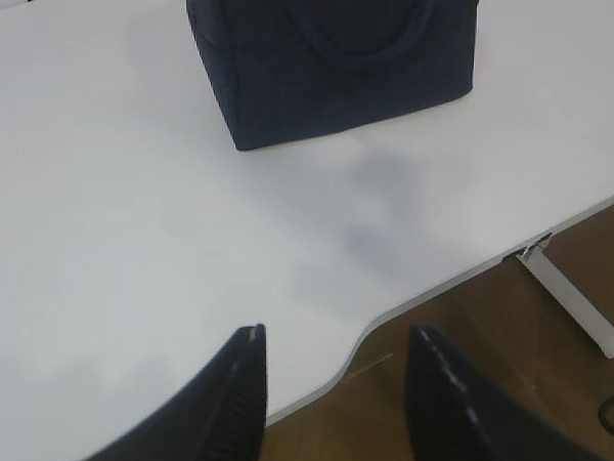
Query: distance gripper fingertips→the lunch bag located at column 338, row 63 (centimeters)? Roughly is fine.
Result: 34 centimeters
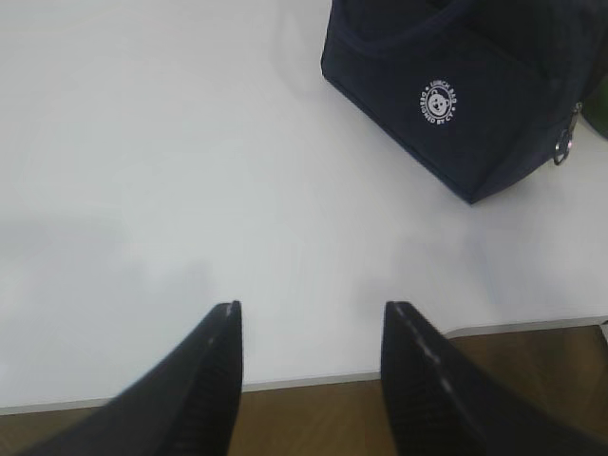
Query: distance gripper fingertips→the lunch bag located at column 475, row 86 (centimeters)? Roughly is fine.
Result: 25 centimeters
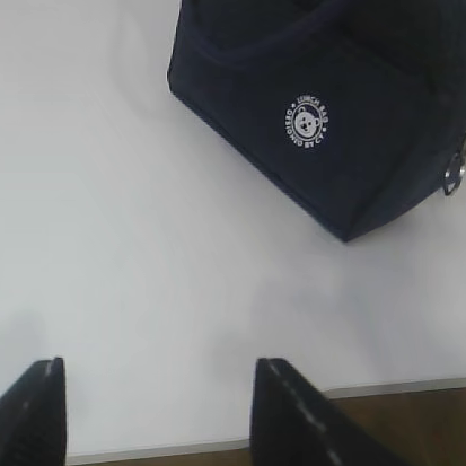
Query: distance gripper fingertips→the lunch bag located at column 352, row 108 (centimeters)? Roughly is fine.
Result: 25 centimeters
